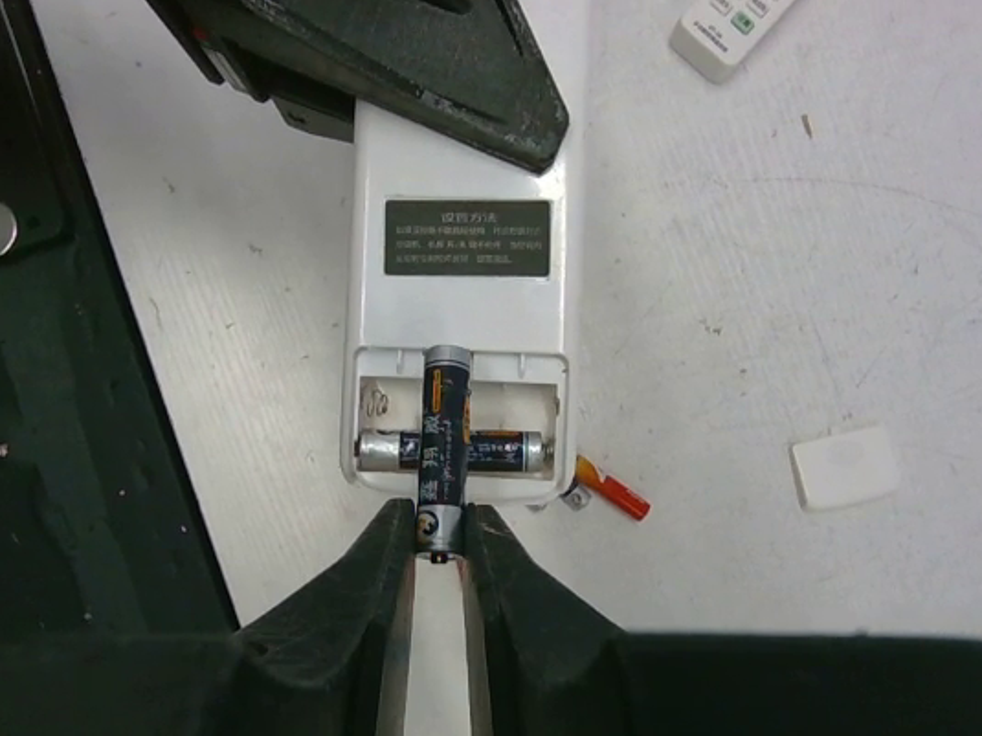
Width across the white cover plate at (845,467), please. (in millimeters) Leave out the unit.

36

